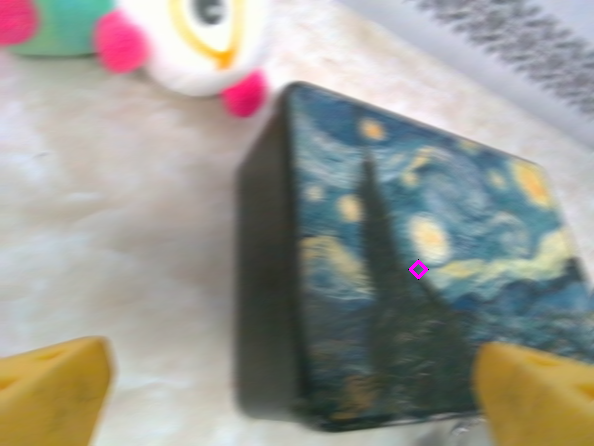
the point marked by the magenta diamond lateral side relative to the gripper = right
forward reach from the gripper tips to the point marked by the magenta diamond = 9 centimetres
